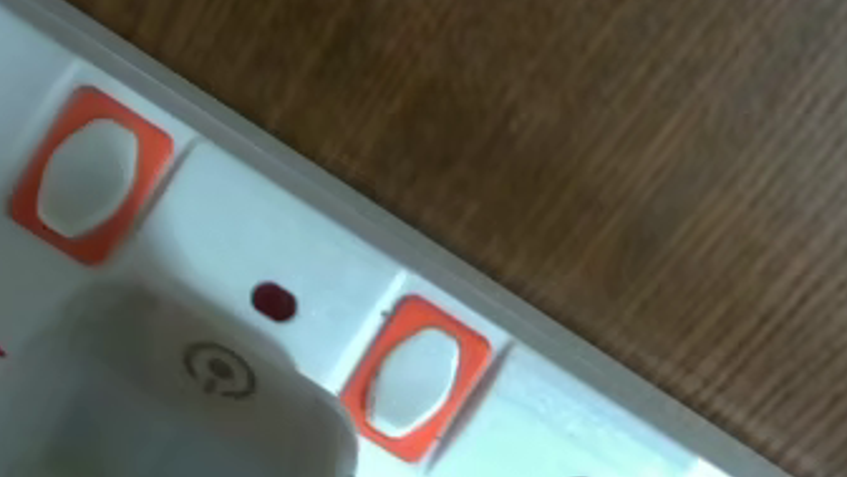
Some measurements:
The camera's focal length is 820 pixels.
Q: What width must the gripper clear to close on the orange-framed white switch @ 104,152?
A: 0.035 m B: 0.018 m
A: B
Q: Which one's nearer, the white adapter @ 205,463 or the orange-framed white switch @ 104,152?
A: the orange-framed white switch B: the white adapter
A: B
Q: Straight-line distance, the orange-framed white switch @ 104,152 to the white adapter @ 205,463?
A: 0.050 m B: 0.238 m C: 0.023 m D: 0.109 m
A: A
